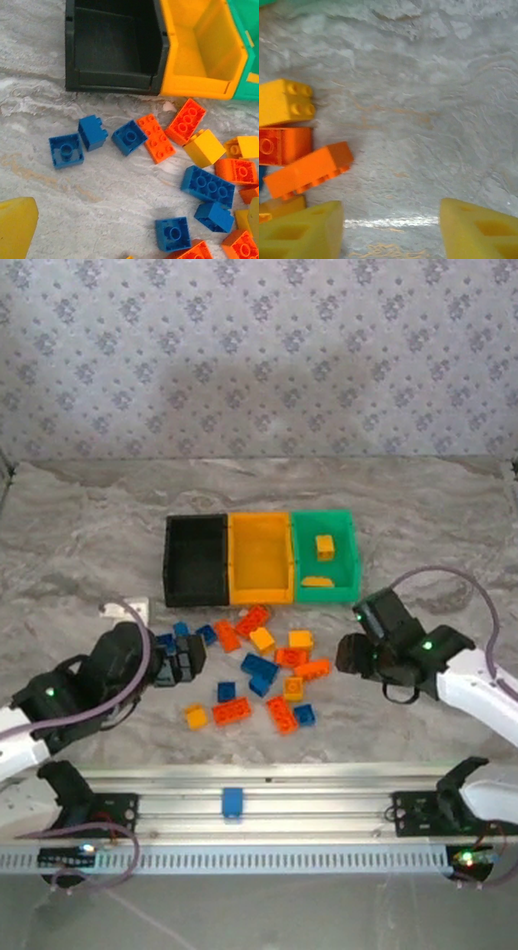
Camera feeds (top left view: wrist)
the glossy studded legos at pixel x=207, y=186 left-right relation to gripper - right
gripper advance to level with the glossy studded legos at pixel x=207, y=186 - 13.9 centimeters
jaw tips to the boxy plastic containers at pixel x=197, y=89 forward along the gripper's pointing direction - 22.5 centimeters
